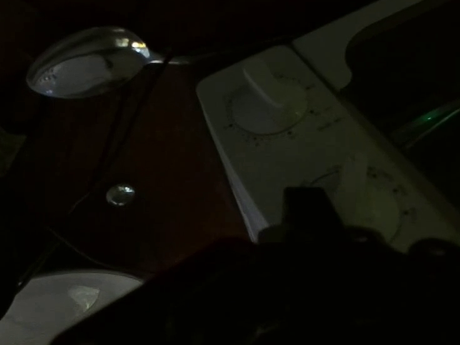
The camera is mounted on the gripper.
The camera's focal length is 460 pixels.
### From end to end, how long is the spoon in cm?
6 cm

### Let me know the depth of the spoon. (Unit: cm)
23 cm

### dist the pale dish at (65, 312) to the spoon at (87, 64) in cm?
26 cm

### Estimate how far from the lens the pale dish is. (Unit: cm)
40 cm

